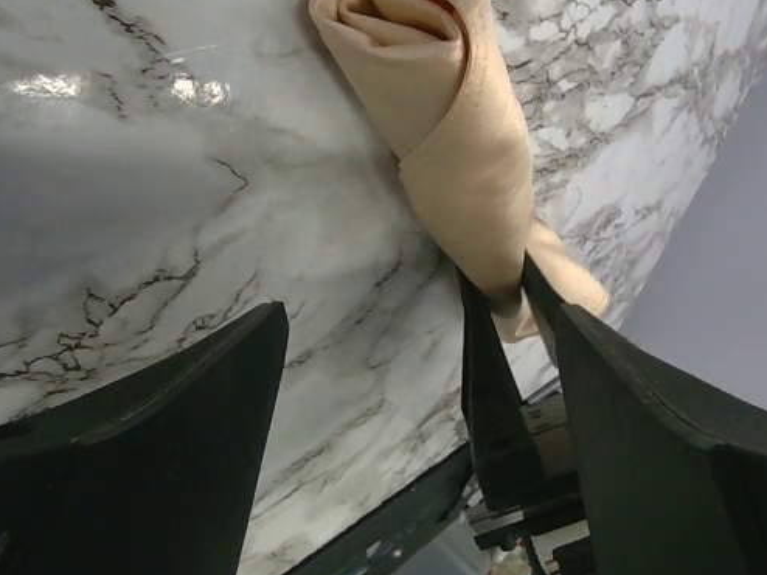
what sideways move puts the gripper in line with the cloth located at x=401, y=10, in mm?
Left by 5 millimetres
What's the remaining forward stroke to the cloth, in mm?
Approx. 67 millimetres
